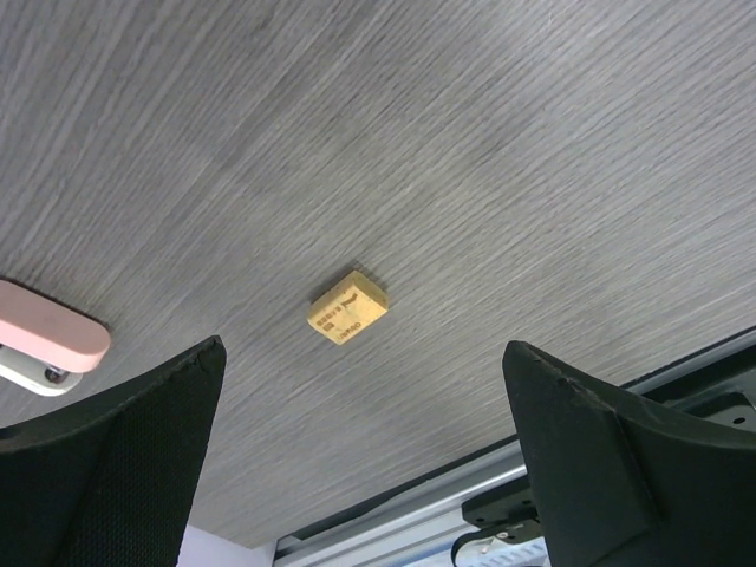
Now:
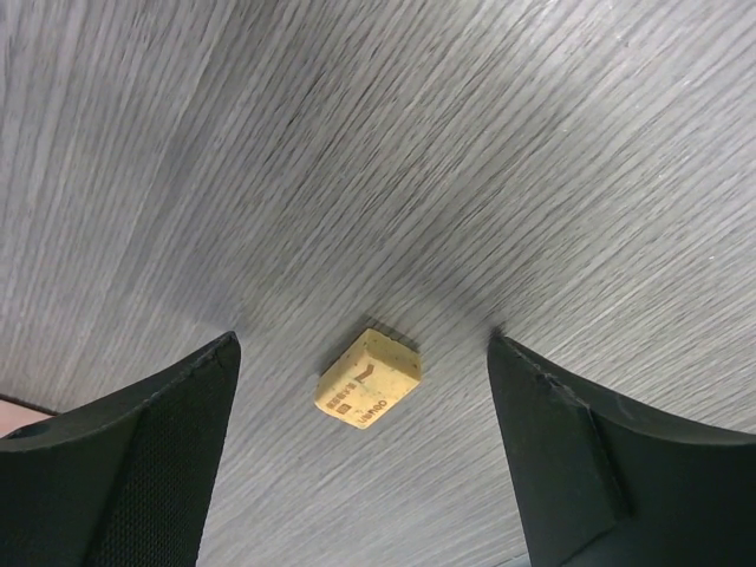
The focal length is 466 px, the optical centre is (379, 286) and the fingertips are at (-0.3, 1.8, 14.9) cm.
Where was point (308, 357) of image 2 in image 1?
[306, 287]
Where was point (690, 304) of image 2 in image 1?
[569, 277]
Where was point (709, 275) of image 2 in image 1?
[581, 259]
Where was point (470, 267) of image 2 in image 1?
[432, 234]
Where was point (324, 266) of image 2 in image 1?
[333, 220]
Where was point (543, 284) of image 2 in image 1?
[478, 252]
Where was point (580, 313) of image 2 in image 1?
[500, 275]
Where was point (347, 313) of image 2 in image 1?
[342, 257]
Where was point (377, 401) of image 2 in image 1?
[354, 322]
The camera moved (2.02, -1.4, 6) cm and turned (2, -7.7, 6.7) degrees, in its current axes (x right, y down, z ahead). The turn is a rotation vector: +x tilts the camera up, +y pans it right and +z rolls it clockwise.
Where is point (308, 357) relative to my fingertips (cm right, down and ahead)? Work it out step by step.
Same point in image 1: (306, 287)
Lens distortion: small
Corrected for the turn = (306, 287) rotated by (-2, 7.7, -6.7) degrees = (371, 308)
Disparity in x = 371 - 308 = 63 px
Pixels from centre = 371 - 379 = -8 px
Depth = (focal length · move right - pixels from centre · move ahead) / disparity = (466 · 2.02 - (-8) · 6) / 63 = (941.32 - (-48)) / 63 = 989.32 / 63 = 15.7 cm
Right of the camera = (x - centre x) · depth / focal length = (308 - 379) · 15.7 / 466 = -2.4 cm
Down from the camera = (y - centre y) · depth / focal length = (357 - 286) · 15.7 / 466 = 2.4 cm
From the fingertips = (right, down, depth) - fingertips = (-2.4, 2.4, 15.7) - (-0.3, 1.8, 14.9) = (-2.1, 0.6, 0.8) cm
Would the fingertips close on that exact spot? maybe
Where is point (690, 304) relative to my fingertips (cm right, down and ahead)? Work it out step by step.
Same point in image 1: (569, 277)
Lens distortion: small
Corrected for the turn = (569, 277) rotated by (-2, 7.7, -6.7) degrees = (645, 266)
Disparity in x = 645 - 690 = -45 px
Pixels from centre = 645 - 379 = 266 px
Depth = (focal length · move right - pixels from centre · move ahead) / disparity = (466 · 2.02 - 266 · 6) / (-45) = (941.32 - 1596) / (-45) = -654.68 / (-45) = 14.5 cm
Right of the camera ≈ 9.8 cm
Down from the camera ≈ 0.6 cm
From the fingertips = (right, down, depth) - fingertips = (9.8, 0.6, 14.5) - (-0.3, 1.8, 14.9) = (10.1, -1.2, -0.4) cm
Would the fingertips close on that exact spot? no
